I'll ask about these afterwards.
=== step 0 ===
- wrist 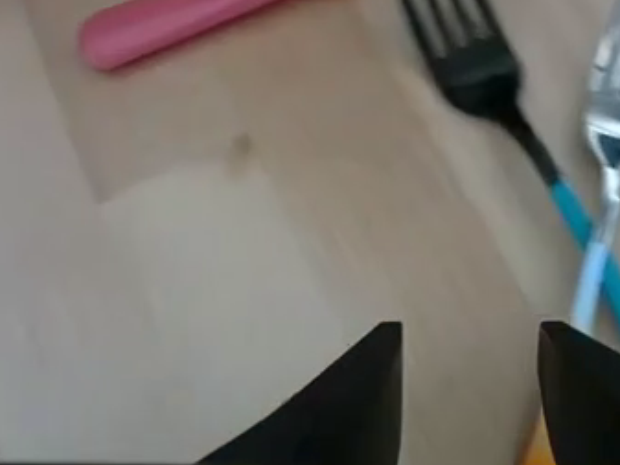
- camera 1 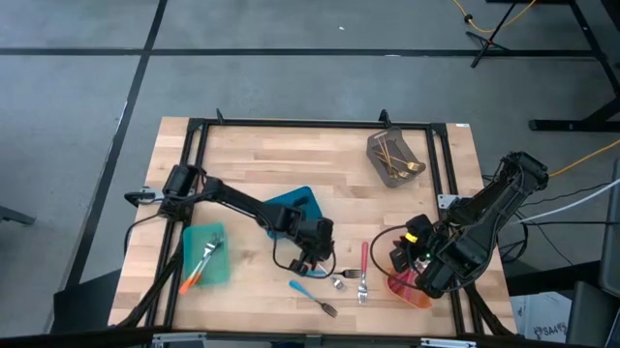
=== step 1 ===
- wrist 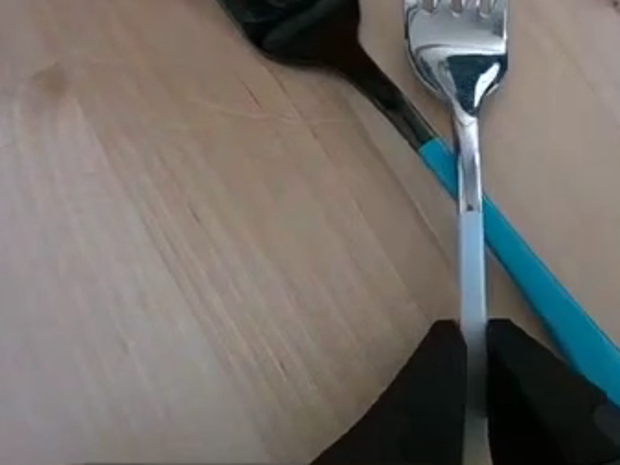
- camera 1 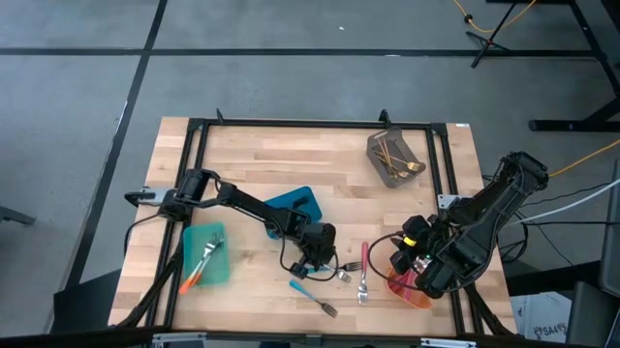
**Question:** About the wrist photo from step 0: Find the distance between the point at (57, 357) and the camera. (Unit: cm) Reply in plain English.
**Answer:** Roughly 17.2 cm.

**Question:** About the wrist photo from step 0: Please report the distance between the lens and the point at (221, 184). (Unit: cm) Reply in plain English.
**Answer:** Roughly 17.7 cm.

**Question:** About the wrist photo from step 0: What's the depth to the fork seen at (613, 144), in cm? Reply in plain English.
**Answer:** It's roughly 15.6 cm from the lens.

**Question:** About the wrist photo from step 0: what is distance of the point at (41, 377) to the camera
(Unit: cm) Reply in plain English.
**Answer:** I'd say 17.2 cm.

